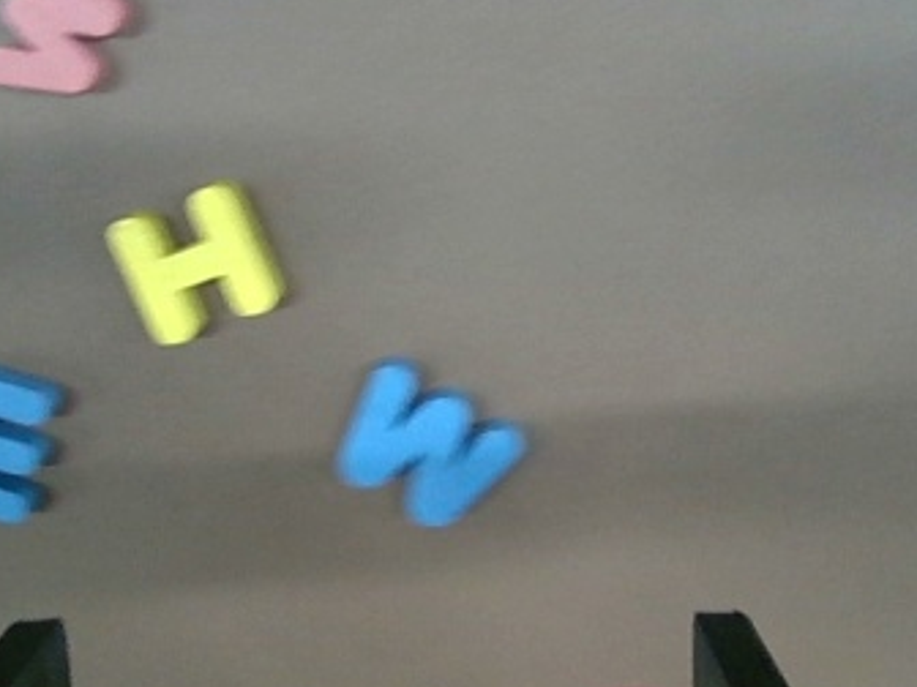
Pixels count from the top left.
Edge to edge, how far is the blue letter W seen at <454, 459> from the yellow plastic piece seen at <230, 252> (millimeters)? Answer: 27 millimeters
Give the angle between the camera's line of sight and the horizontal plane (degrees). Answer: 72 degrees
